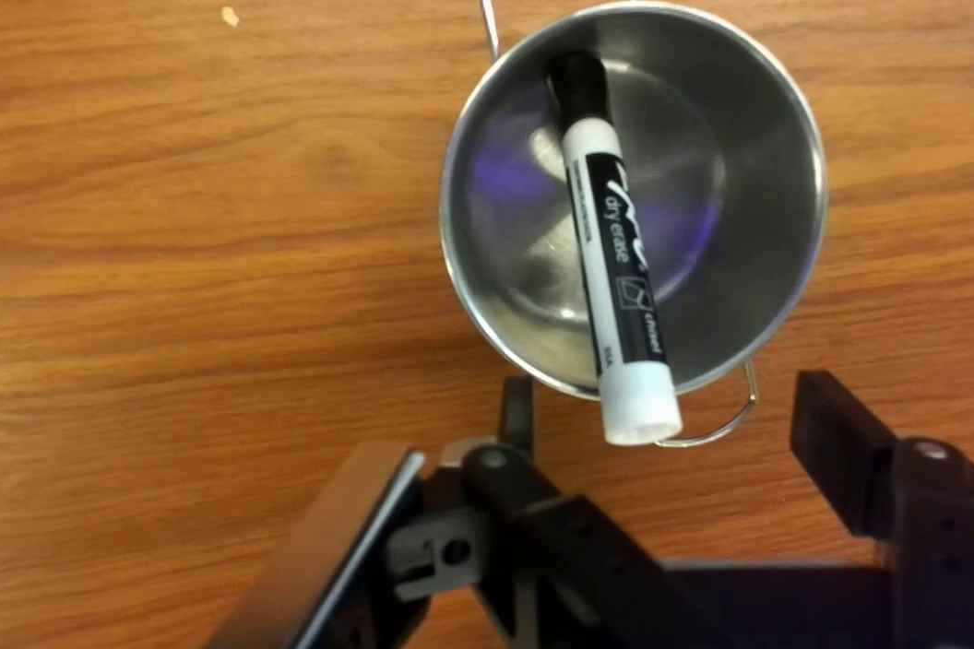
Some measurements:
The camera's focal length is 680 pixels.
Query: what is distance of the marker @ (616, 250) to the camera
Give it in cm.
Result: I'd estimate 14 cm.
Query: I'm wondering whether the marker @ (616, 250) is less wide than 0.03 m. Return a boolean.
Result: True
